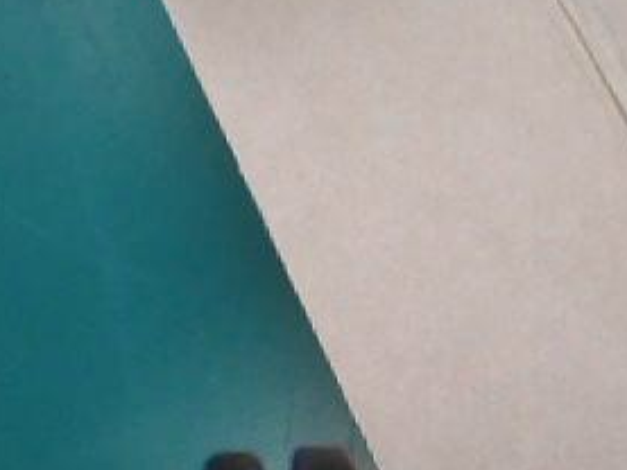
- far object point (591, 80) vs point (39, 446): Point (39, 446).
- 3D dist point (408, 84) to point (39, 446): 17 centimeters.
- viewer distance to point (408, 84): 32 centimeters.
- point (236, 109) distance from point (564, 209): 10 centimeters.
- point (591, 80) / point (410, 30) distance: 5 centimeters.
